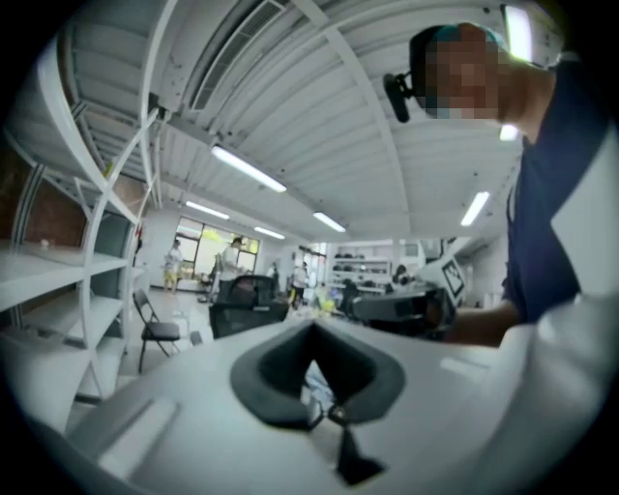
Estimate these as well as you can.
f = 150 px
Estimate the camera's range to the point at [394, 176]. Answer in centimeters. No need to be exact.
~203 centimeters
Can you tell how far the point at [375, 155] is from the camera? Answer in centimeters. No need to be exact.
~172 centimeters
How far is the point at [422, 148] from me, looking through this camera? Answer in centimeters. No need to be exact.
~138 centimeters
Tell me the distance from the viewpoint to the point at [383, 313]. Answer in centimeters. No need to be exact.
~16 centimeters
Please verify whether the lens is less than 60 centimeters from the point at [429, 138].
nope
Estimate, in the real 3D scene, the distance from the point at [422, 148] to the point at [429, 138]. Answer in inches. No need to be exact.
~7 inches
